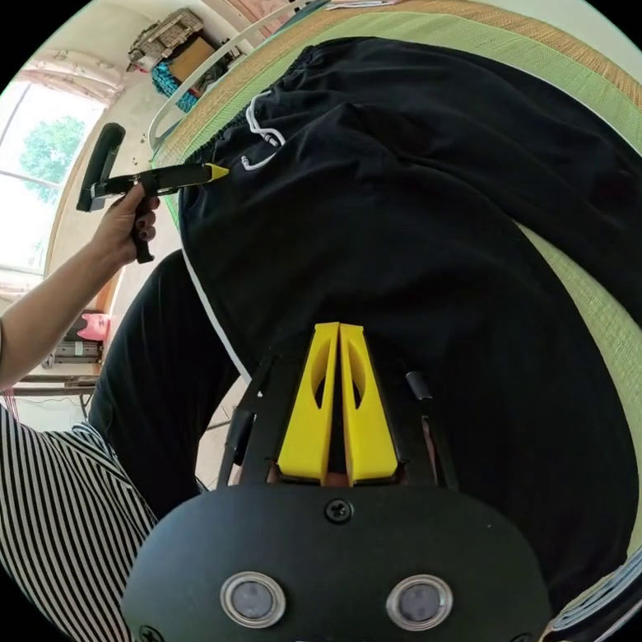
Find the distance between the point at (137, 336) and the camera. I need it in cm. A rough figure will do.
26cm
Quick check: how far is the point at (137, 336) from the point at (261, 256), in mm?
212mm
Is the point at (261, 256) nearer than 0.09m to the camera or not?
no
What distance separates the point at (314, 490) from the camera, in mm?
46mm
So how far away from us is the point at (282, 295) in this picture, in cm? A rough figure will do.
20cm
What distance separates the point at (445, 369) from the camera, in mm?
138mm
